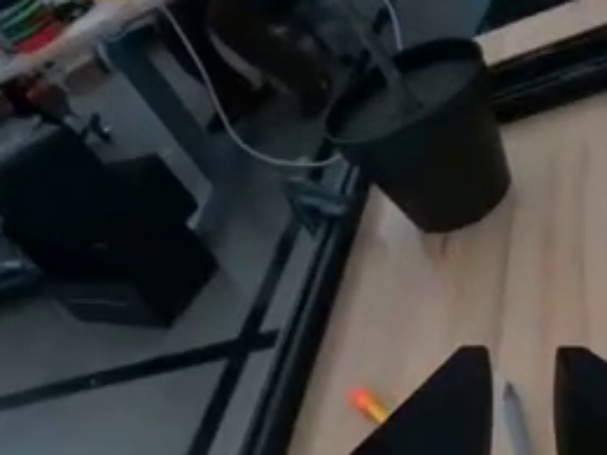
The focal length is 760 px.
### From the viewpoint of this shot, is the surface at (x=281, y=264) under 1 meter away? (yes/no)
No.

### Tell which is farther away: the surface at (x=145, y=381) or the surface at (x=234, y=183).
The surface at (x=234, y=183) is the farther one.

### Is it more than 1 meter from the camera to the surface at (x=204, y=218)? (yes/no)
Yes.

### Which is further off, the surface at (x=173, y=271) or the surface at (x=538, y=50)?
The surface at (x=173, y=271) is further away.

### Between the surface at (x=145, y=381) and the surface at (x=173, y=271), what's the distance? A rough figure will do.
That's roughly 0.4 meters.

